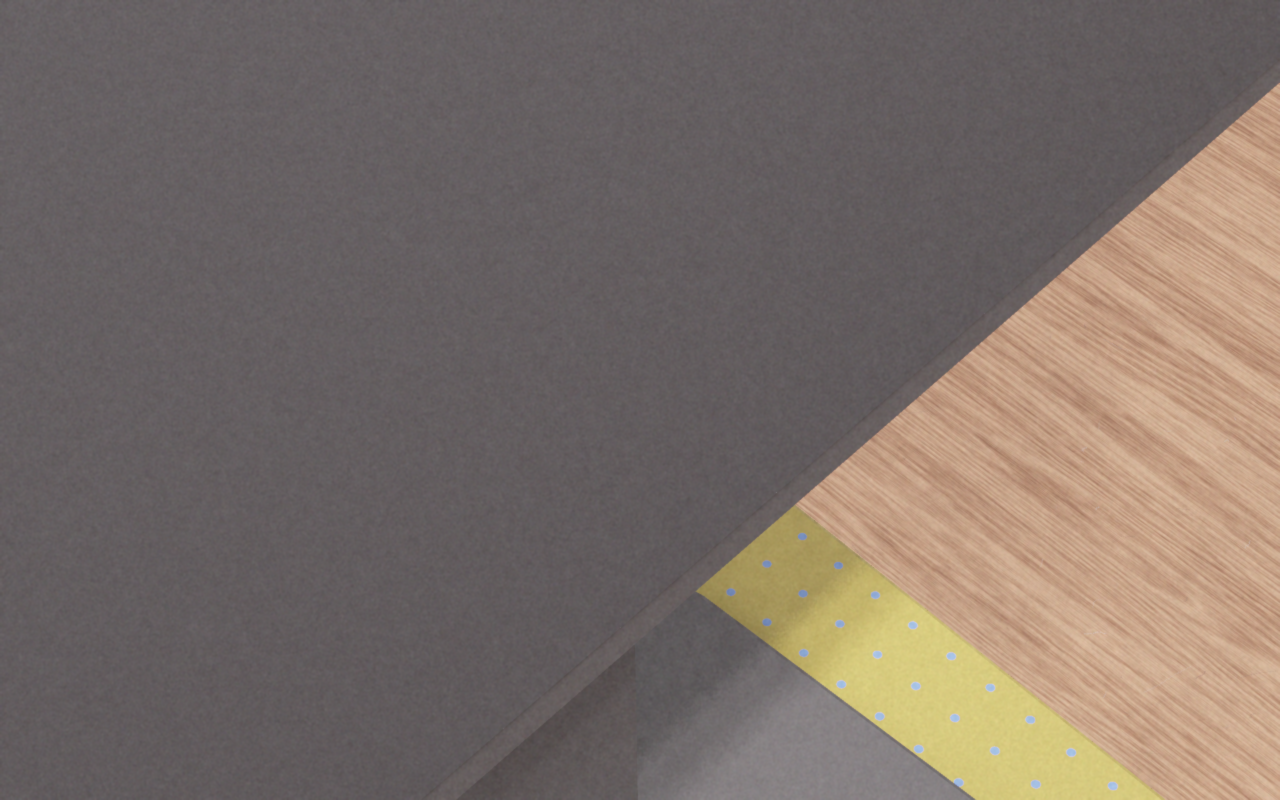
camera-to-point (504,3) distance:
14.1 in
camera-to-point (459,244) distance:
15.1 in
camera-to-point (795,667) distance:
26.2 in
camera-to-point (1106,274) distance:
75.6 in
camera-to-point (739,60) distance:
16.4 in
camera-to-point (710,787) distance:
25.3 in
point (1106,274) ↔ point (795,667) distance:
51.4 in
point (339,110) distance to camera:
13.5 in
